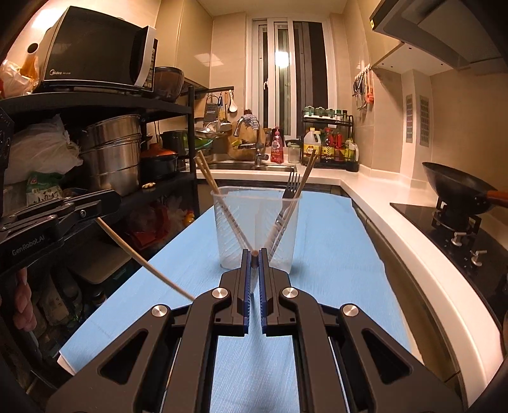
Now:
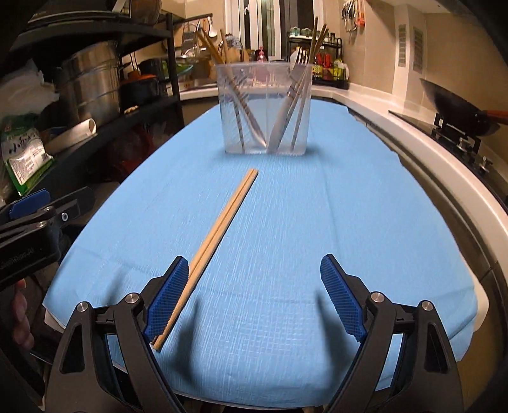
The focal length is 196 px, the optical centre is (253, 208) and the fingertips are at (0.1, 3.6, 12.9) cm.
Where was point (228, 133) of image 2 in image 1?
[222, 245]
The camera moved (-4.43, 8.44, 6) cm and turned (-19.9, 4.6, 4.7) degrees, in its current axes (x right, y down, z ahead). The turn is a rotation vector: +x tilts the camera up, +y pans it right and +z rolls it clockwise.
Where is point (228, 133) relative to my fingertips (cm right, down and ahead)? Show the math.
In image 1: (222, 245)
Lens distortion: too large to triangulate
Depth: about 30.7 cm
Right of the camera: about -4.3 cm
Down from the camera: about -12.5 cm
From the fingertips = (right, down, depth) - fingertips = (-4.3, -12.5, 30.7) - (0.1, 3.6, 12.9) = (-4.4, -16.1, 17.8) cm
Would closing now pinch that exact spot? no
